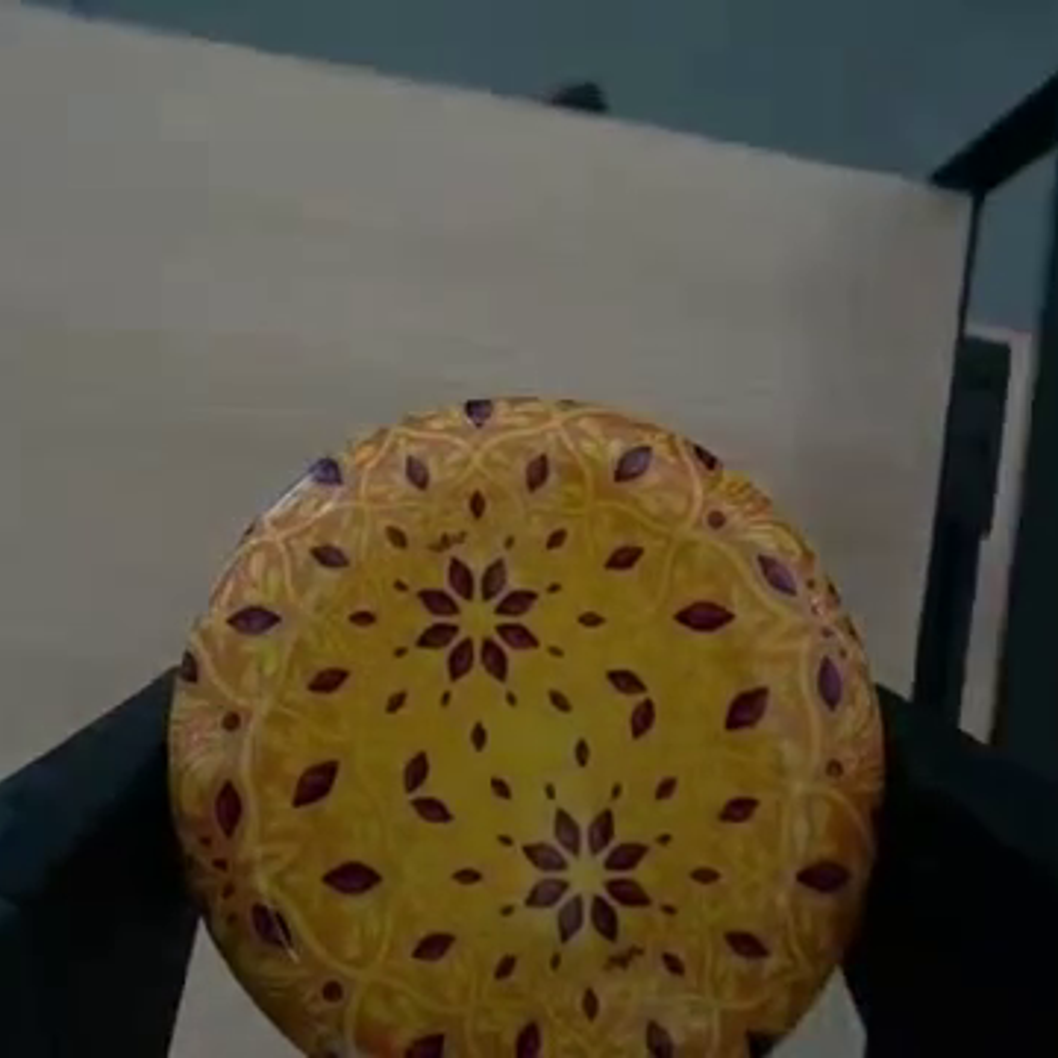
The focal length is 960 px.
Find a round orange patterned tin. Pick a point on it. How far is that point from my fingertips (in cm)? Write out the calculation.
Where the fingertips would meet: at (492, 694), depth ≈ 10.9 cm
Round orange patterned tin: at (530, 733), depth ≈ 7.6 cm
Forward = object depth − fingertip depth = 7.6 − 10.9 = -3.3 cm
Right of the fingertips ≈ 0.0 cm
Down from the fingertips ≈ -0.2 cm
Total distance = √(forward² + right² + down²) = √((-3.3)² + 0.0² + (-0.2)²) = 3.3 cm
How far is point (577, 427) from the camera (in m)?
0.082
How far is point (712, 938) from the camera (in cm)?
7.4
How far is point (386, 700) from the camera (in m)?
0.076
